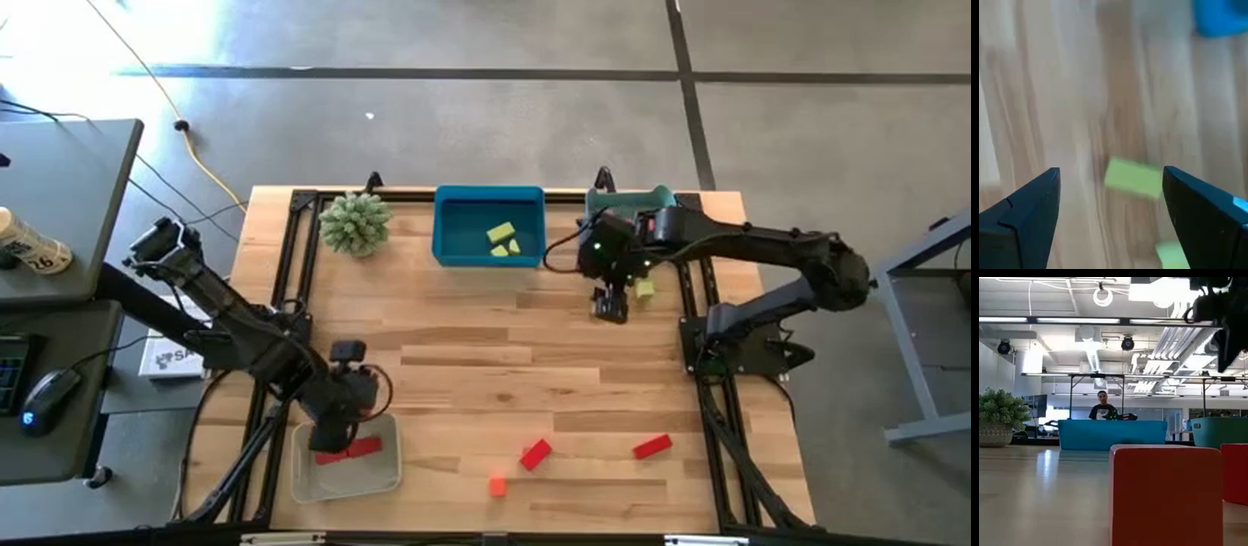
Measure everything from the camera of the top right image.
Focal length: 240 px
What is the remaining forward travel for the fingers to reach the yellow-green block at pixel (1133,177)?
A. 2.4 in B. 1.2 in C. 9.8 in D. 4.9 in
D
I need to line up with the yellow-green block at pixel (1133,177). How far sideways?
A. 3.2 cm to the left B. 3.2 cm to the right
B
